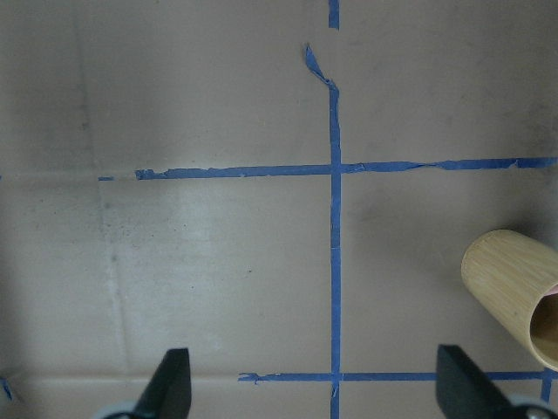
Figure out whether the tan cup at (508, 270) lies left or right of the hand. right
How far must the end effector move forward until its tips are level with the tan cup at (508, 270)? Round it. 18 centimeters
